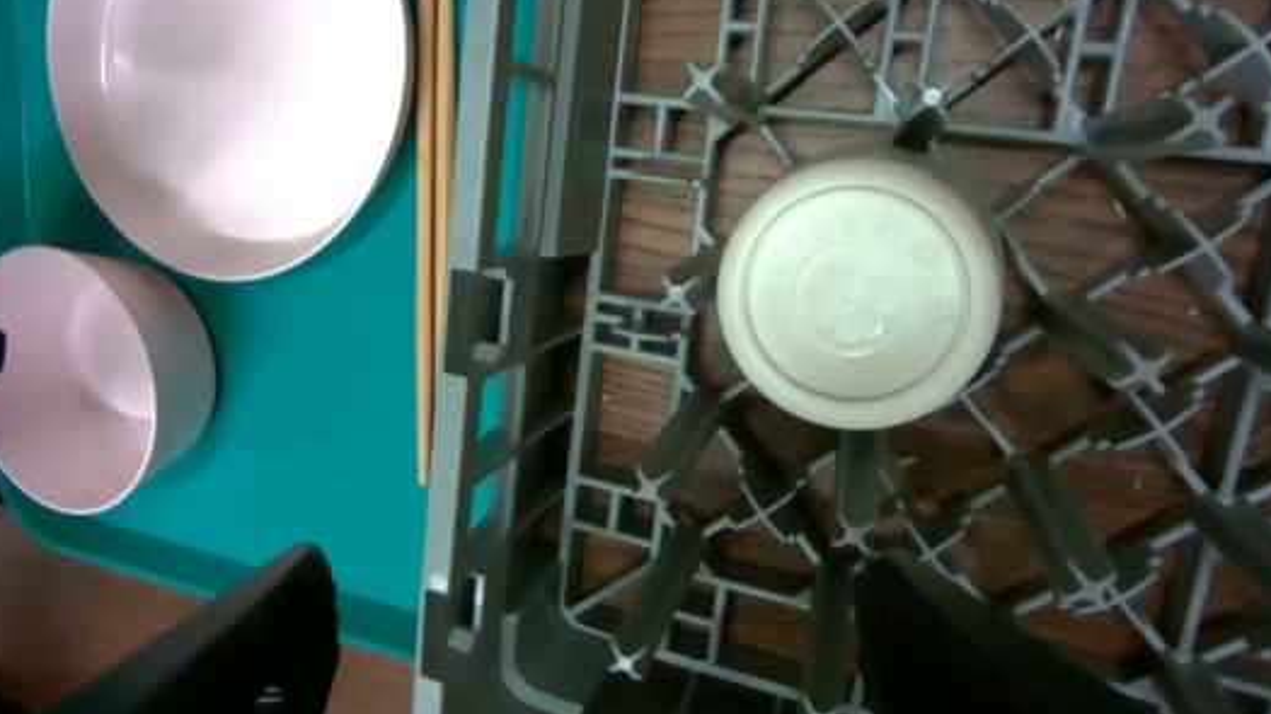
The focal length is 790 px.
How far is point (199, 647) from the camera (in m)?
0.066
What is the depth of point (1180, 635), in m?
0.242
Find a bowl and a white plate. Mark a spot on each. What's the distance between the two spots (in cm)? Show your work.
Bowl: pixel (88, 412), depth ≈ 39.0 cm
White plate: pixel (228, 13), depth ≈ 33.7 cm
Gap across the image ≈ 20.4 cm
Depth gap = 39.0 − 33.7 = 5.3 cm
Straight-line distance = √(gap across the image² + depth gap²) = √(20.4² + 5.3²) = 21.1 cm
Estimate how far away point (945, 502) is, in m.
0.267
